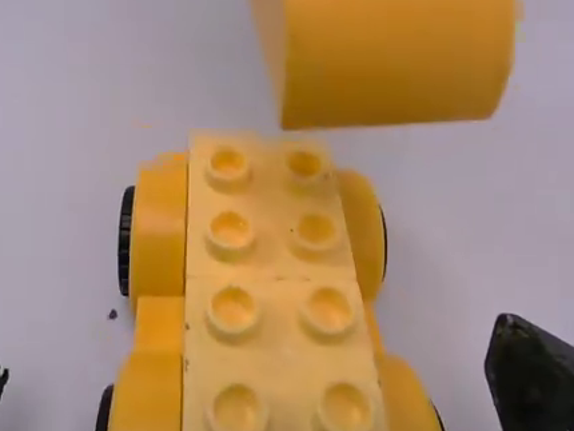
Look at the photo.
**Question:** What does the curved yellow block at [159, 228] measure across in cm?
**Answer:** 1.1 cm

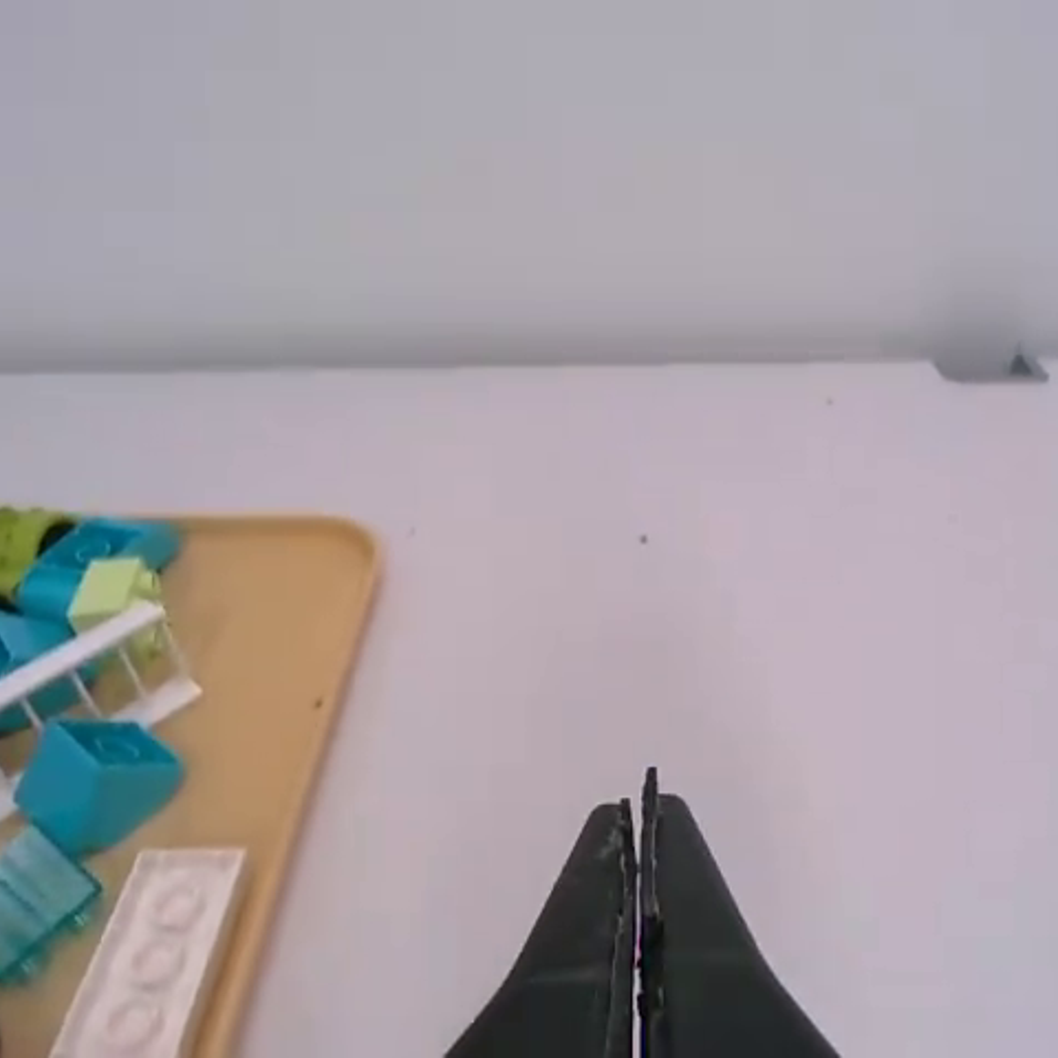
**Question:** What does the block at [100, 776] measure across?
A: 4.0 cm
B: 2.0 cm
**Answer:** A

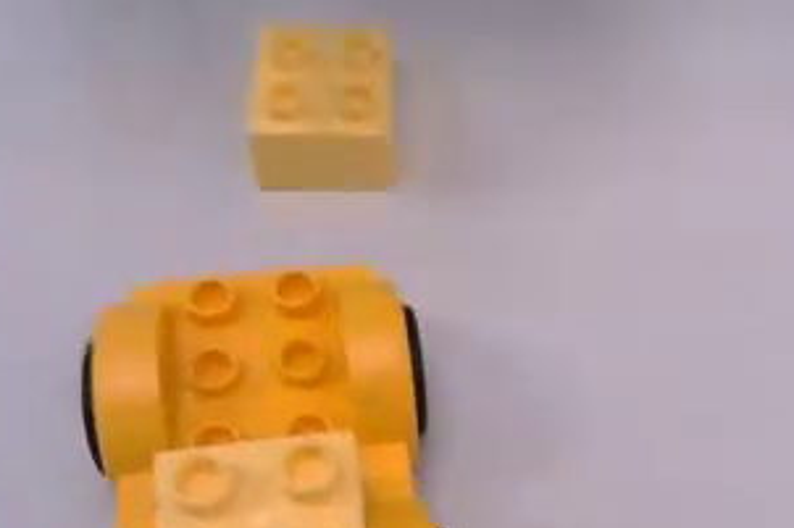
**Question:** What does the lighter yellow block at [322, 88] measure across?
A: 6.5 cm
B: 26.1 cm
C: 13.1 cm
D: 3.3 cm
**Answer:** D

